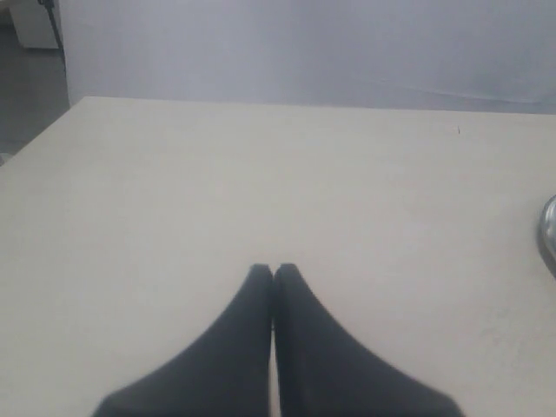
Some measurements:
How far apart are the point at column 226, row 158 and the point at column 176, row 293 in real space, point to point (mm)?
roughly 219 mm
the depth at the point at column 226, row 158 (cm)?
Approximately 53.0 cm.
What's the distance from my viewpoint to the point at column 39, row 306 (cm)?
33.9 cm, roughly.
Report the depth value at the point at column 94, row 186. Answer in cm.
About 47.5 cm.
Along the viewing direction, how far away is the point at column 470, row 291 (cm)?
The point at column 470, row 291 sits about 34.8 cm away.
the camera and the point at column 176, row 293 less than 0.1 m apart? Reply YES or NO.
NO
